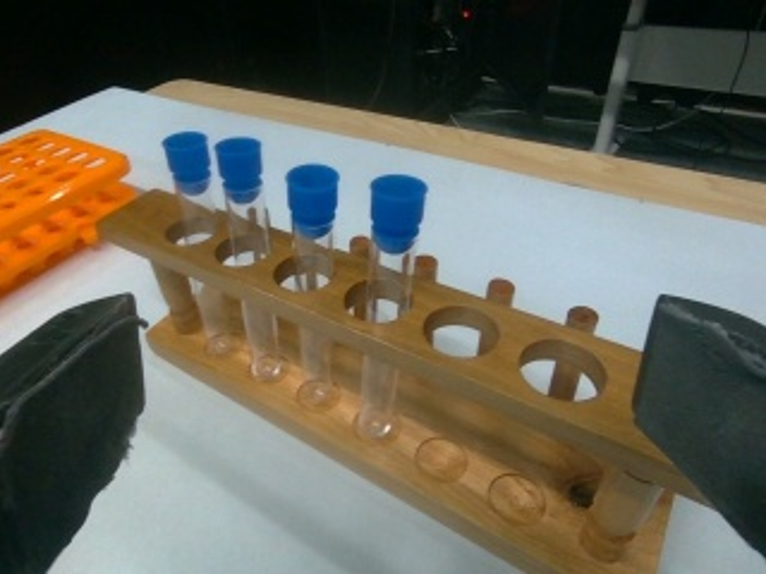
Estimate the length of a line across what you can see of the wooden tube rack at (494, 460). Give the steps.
Physical size ≈ 24.6 cm
Edges: (125, 208), (669, 510)
Size in the image = √((669 - 125)² + (510 - 208)²) = 622 px
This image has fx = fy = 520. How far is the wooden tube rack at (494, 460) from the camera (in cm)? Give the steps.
Distance from the camera = focal length × physical size / size in the image = 520 × 24.6 / 622 = 20.6 cm
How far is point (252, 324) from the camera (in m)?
0.225
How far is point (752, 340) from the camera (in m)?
0.069
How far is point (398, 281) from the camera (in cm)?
16.4
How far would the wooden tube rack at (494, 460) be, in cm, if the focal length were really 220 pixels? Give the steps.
Distance from the camera = focal length × physical size / size in the image = 220 × 24.6 / 622 = 8.7 cm
